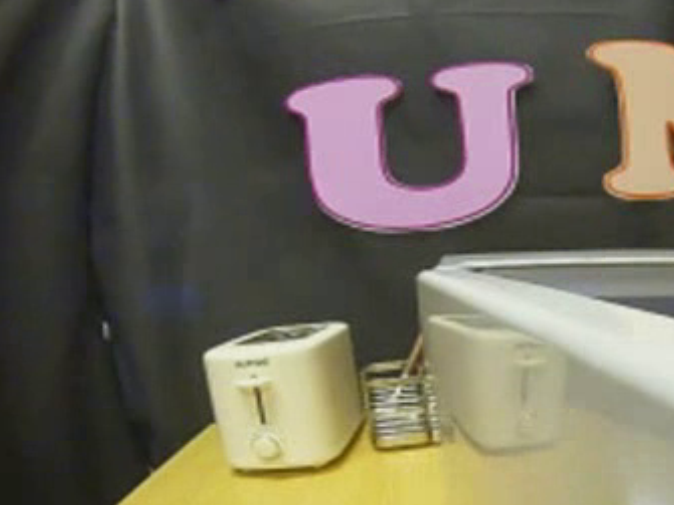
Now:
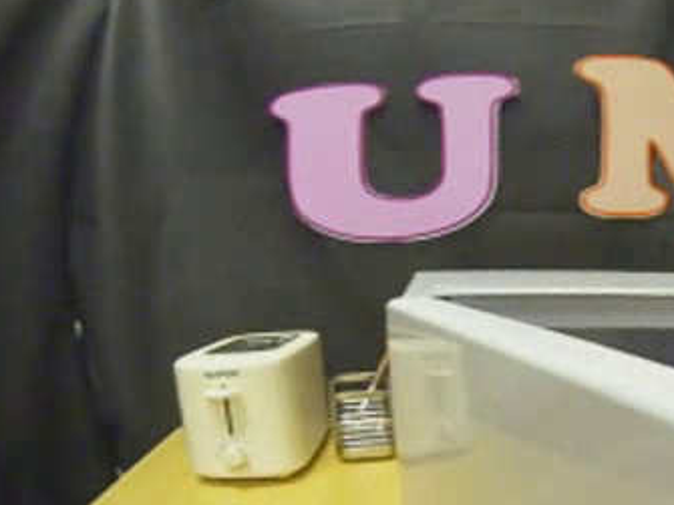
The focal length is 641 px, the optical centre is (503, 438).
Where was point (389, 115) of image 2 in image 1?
[405, 106]
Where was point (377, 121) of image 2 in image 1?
[394, 112]
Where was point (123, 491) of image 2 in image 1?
[154, 487]
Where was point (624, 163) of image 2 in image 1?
[645, 146]
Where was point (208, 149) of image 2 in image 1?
[226, 146]
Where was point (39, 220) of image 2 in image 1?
[59, 223]
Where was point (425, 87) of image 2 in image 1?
[439, 77]
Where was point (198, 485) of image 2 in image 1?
[230, 478]
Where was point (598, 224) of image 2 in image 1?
[624, 206]
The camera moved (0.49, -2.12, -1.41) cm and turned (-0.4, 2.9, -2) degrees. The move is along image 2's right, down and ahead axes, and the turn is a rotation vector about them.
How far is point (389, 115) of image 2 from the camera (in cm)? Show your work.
In image 1: (405, 106)
Lens distortion: too large to triangulate
Estimated depth ~ 70.6 cm
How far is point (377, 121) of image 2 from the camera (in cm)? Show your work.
In image 1: (394, 112)
Lens distortion: too large to triangulate
Estimated depth ~ 70.7 cm
